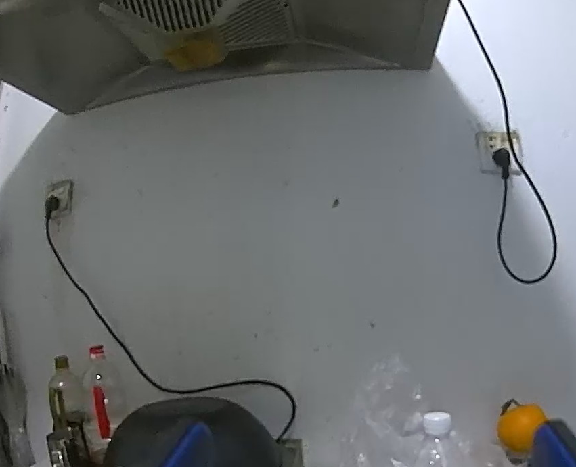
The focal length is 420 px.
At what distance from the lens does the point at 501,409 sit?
642 mm

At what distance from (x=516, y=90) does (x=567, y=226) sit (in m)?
0.316

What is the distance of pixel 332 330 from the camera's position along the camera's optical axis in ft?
2.524

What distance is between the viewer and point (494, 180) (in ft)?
2.461

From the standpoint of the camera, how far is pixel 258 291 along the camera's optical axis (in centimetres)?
80.7

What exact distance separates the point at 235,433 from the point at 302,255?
1.181 feet

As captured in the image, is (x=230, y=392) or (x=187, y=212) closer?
(x=230, y=392)

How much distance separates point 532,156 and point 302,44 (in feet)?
1.764

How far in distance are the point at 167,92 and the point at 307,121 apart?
35.2 centimetres

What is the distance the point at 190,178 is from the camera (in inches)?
34.30

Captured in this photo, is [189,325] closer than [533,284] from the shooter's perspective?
No

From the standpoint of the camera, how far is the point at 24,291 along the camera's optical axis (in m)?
0.930

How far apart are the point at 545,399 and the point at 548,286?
0.763ft

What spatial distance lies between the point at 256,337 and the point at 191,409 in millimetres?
221

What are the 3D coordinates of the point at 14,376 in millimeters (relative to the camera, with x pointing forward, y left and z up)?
(871, 740, -321)

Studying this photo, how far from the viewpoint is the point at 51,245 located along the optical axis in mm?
916

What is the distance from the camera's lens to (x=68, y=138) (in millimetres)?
965

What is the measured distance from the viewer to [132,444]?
531 millimetres

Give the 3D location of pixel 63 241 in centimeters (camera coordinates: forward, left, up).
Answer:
(92.0, 55.7, 0.5)

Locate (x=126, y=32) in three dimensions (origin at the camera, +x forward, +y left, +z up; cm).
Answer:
(73.7, 34.2, 41.9)
